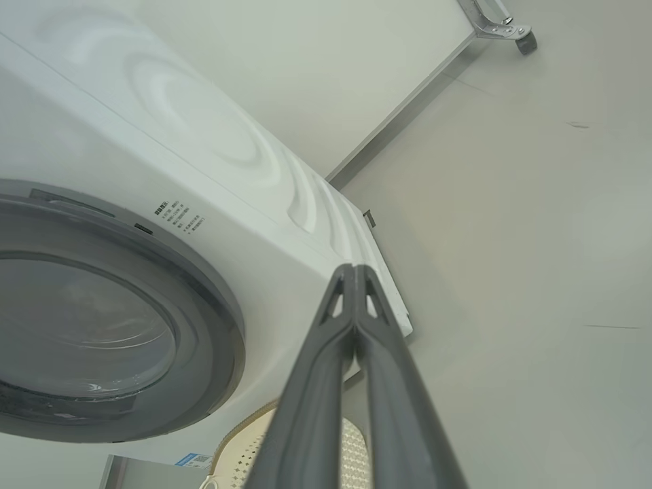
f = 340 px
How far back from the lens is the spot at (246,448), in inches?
24.6 in
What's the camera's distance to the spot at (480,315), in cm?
55.2 cm
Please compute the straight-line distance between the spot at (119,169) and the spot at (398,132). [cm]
91.9 cm
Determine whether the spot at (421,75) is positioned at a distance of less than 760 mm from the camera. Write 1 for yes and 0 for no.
0
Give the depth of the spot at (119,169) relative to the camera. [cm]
34.7 cm
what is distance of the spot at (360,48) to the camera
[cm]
89.2 cm
